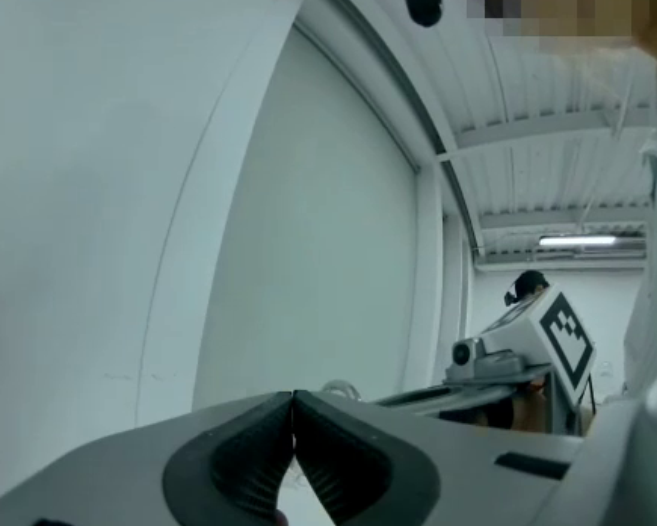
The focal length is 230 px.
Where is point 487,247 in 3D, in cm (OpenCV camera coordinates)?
(240.3, -28.0, 319.7)

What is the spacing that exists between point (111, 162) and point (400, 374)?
1.693 meters

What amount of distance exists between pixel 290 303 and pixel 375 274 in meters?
0.600

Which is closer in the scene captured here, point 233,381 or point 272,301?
point 233,381

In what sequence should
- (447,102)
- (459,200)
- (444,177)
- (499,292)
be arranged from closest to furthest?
(447,102) < (444,177) < (459,200) < (499,292)

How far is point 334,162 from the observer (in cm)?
96.8

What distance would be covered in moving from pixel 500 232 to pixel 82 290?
12.214 feet

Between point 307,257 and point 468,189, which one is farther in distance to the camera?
point 468,189

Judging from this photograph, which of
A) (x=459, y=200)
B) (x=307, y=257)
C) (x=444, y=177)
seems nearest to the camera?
(x=307, y=257)

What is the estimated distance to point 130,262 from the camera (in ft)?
0.820

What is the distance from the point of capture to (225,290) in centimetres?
51.6

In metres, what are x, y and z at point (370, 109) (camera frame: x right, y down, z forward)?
(0.305, -1.031, 1.415)

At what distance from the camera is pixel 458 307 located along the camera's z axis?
7.624 feet

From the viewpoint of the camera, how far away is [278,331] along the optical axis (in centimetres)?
63.0

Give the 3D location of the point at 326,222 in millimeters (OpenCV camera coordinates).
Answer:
(-4, -154, 872)

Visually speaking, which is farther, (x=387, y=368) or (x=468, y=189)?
(x=468, y=189)

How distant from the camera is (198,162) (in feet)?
1.139

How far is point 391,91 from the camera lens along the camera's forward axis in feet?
4.185

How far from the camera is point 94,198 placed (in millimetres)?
213

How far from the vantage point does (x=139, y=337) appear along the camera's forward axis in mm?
246

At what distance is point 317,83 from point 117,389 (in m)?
1.301

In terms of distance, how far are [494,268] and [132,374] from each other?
4.090 m

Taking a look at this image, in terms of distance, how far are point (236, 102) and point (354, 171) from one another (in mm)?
755
